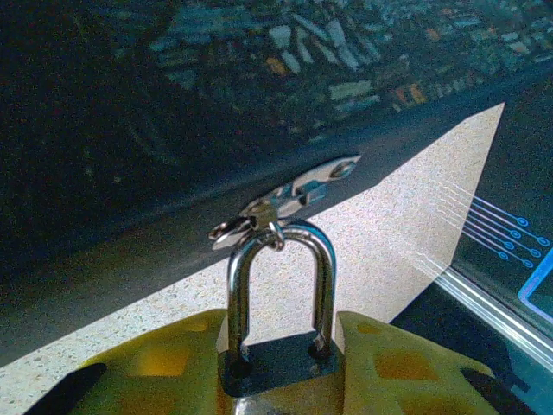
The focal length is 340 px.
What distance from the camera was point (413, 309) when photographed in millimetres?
802

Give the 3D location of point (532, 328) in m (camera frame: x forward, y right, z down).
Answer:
(0.691, 0.532, 0.253)

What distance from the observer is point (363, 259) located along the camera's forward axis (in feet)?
1.50

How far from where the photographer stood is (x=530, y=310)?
67.0cm

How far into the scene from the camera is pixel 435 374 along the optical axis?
2.47 inches

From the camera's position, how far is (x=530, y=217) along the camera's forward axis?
53.9 centimetres

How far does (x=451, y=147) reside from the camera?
42.9 cm

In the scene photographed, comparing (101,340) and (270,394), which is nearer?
(270,394)

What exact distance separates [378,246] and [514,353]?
19.68 inches

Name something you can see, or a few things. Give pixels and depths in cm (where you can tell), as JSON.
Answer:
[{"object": "small key ring", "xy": [277, 236]}, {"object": "padlock", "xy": [273, 368], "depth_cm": 8.0}]

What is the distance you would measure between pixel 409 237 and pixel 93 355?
17.53 inches

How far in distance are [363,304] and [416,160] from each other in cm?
28.4

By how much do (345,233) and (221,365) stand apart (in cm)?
31.7

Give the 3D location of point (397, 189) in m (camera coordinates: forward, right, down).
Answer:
(0.402, 0.144, -0.021)

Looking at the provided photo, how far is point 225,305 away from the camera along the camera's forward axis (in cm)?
31.8

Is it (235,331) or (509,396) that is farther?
(235,331)

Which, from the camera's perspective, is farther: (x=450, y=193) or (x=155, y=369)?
(x=450, y=193)

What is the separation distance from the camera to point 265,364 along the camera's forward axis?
0.268 ft
